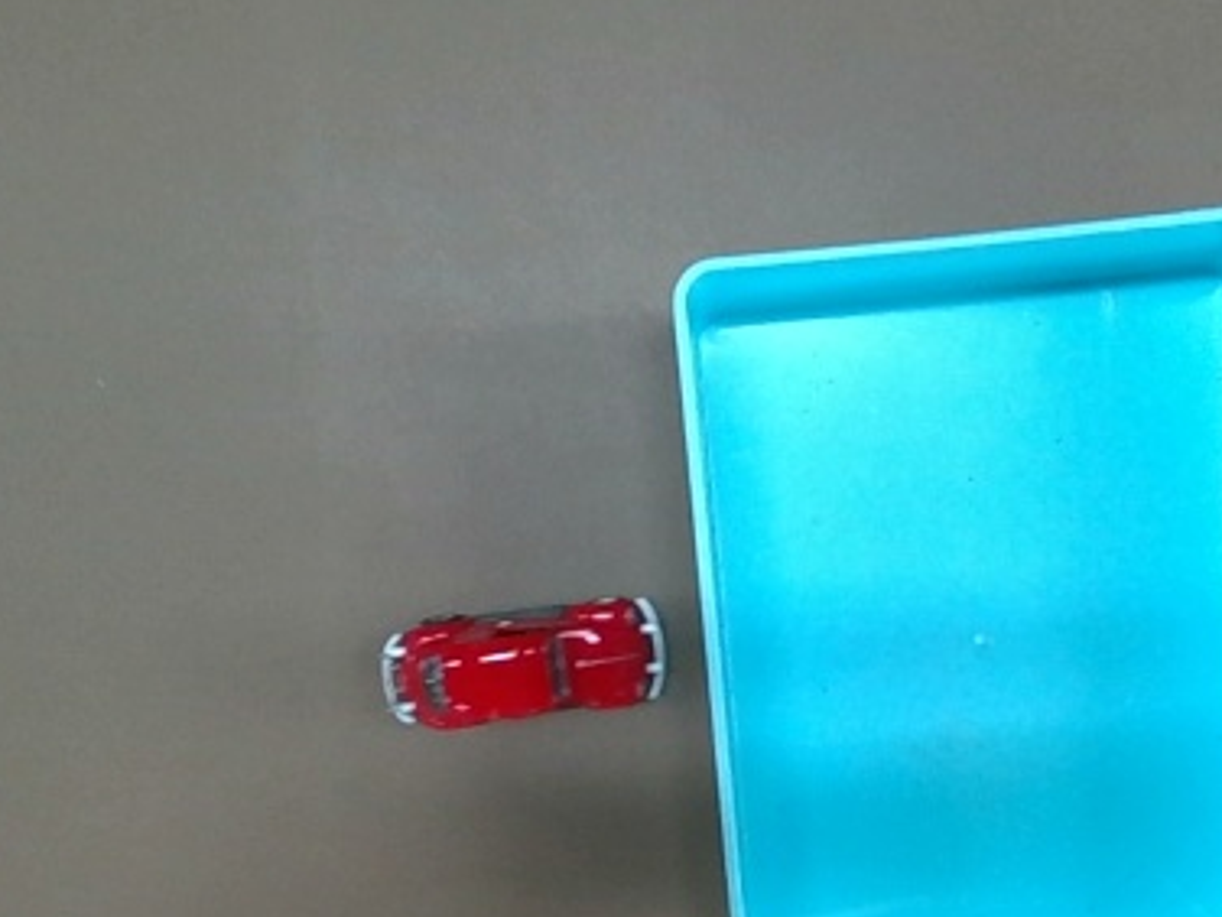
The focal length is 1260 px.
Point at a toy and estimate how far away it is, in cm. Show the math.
Location: (459, 671)
Endpoints: (385, 681), (665, 644)
Span in the image = sqrt((665 - 385)**2 + (681 - 644)**2) = 282 px
Real span ~ 11.6 cm
Distance = focal length * real span / span in the image = 1260 * 11.6 / 282 = 51.8 cm
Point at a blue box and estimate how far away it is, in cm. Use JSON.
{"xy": [1044, 492], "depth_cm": 52.6}
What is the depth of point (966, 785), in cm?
54.4
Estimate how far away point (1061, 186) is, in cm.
51.0
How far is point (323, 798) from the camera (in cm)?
55.0
